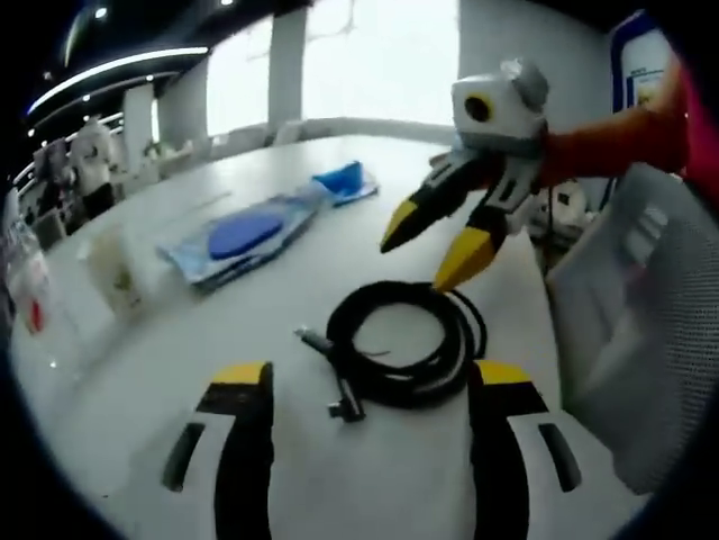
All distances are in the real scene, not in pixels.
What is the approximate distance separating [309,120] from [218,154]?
1.133 meters

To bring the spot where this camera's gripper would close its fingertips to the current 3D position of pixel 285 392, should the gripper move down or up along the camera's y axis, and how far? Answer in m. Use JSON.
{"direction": "down", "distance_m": 0.025}

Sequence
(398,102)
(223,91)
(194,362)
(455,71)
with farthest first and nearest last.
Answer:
(223,91)
(398,102)
(455,71)
(194,362)

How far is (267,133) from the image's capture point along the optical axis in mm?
2175

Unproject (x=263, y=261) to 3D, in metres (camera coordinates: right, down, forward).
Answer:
(-0.110, -0.002, 0.230)

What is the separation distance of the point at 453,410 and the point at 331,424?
0.069 metres

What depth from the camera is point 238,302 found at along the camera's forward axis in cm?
17.8

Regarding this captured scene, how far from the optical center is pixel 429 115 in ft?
6.306

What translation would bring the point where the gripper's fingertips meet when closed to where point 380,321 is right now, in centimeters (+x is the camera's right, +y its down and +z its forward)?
(1.0, -0.8, 4.8)

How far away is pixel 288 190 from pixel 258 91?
332.4 centimetres

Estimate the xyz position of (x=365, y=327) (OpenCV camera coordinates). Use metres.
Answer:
(-0.003, 0.046, 0.166)

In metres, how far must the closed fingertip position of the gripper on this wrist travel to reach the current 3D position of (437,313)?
0.077

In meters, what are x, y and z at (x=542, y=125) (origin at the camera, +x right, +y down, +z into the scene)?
(0.138, -0.111, 0.129)

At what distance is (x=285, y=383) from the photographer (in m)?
0.125

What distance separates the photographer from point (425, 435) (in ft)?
0.331

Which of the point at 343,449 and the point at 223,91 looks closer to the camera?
the point at 343,449

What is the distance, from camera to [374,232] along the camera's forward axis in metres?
0.295

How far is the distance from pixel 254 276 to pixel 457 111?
23.3 cm

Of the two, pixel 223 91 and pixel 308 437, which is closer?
pixel 308 437

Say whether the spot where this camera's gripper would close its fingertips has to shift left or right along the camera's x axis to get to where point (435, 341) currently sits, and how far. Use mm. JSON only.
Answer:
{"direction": "right", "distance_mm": 49}

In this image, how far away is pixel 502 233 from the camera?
141 millimetres

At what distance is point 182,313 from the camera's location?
15.8cm

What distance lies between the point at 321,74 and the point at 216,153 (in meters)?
1.483

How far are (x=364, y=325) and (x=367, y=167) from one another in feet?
1.857

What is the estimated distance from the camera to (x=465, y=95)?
0.450 ft

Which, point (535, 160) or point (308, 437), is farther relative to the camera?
point (535, 160)

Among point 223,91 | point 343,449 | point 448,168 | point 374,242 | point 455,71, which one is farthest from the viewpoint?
point 223,91
